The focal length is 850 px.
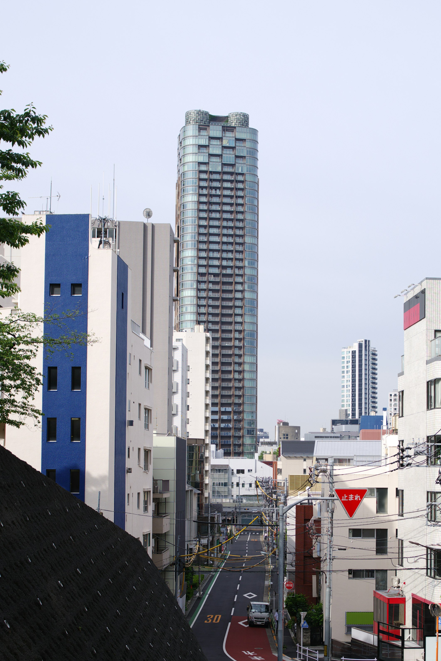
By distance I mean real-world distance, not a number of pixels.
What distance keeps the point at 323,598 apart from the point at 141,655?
166ft

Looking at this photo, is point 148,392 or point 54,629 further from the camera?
point 148,392

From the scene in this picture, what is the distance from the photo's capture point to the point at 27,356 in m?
31.0

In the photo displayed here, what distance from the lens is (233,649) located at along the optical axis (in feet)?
184

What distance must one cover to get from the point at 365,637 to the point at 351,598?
7352 millimetres

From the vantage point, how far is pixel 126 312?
50535mm

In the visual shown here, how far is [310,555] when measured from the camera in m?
72.4

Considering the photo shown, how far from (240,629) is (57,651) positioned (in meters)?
57.1

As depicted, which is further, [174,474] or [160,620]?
[174,474]

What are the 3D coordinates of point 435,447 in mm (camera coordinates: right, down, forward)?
(14018, 7611, 54281)

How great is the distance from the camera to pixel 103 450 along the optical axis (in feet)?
152

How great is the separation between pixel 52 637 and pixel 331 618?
2150 inches

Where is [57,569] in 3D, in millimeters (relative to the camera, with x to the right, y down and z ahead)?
(-2809, 4101, 14280)

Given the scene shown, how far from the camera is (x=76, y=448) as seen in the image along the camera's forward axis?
46211mm

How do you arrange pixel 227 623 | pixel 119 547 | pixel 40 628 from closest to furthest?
1. pixel 40 628
2. pixel 119 547
3. pixel 227 623

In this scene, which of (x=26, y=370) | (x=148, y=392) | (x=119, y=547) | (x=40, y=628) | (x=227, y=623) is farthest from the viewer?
(x=227, y=623)

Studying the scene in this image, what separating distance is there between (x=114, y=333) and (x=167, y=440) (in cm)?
2324

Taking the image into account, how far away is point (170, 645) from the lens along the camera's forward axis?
855 inches

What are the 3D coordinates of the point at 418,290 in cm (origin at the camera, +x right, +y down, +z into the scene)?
(1420, -278, 6099)

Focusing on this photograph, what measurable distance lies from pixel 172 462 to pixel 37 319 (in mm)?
36911

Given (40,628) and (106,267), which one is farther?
(106,267)

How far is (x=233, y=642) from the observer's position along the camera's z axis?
2331 inches

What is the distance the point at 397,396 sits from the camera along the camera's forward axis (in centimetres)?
6893
